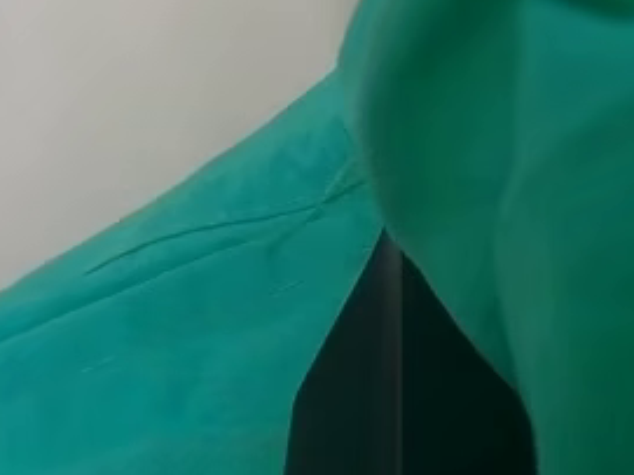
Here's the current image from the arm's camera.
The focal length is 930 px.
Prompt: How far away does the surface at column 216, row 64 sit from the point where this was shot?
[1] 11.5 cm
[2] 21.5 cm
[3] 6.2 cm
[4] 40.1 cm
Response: 2

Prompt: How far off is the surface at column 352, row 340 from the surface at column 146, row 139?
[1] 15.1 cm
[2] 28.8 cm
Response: 1

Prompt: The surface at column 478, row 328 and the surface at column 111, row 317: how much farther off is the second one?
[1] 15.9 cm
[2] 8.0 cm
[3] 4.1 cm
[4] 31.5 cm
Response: 2

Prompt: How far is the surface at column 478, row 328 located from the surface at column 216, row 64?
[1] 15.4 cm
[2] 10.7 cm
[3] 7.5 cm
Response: 1

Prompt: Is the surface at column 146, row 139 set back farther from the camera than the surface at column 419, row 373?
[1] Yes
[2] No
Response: 1

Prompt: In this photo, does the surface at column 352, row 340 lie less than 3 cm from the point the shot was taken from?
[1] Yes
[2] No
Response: 2

